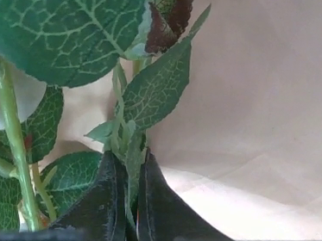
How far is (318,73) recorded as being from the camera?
0.131 meters

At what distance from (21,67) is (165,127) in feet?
0.240

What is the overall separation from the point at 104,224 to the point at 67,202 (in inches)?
2.78

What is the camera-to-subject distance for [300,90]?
13.4 cm

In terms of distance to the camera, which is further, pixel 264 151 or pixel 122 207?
pixel 264 151

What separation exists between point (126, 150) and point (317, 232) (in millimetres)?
83

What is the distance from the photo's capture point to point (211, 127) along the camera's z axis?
14.2 centimetres

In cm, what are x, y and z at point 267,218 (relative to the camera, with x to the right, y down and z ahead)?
(4.2, 3.8, 14.9)

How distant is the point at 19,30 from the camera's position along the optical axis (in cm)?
7.6

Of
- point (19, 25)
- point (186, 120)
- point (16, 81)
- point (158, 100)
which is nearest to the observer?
point (19, 25)

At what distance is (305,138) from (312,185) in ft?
0.061

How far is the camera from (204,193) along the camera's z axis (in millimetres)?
150

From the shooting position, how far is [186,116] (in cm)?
14.3

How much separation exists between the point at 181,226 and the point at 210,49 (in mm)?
76

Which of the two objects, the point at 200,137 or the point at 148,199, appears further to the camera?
the point at 200,137

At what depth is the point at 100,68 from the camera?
9.0cm

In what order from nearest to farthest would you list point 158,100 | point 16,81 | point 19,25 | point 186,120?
point 19,25
point 16,81
point 158,100
point 186,120

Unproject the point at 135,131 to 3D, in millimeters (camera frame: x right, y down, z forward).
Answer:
(-9, 3, 120)

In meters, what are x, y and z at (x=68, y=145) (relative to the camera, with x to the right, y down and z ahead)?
(-0.039, 0.011, 0.153)

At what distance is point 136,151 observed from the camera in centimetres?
12.6

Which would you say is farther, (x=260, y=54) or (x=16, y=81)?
(x=260, y=54)

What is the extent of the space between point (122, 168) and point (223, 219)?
0.055m

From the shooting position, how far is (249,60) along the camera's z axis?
13.3 cm
